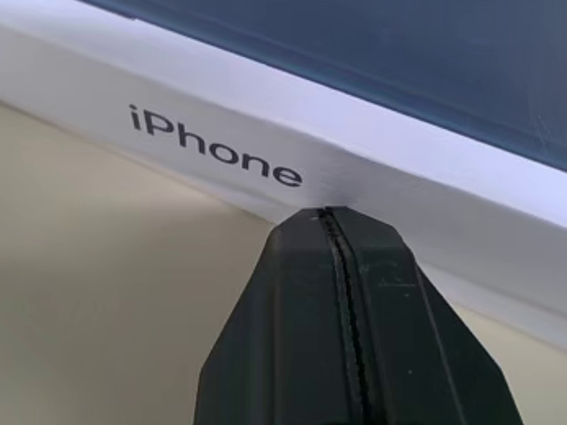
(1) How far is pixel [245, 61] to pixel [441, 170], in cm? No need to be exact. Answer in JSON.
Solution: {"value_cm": 3}
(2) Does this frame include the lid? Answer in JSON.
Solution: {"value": true}
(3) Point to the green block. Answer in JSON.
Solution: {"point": null}
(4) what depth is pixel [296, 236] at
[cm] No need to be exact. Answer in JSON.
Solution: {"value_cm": 8}
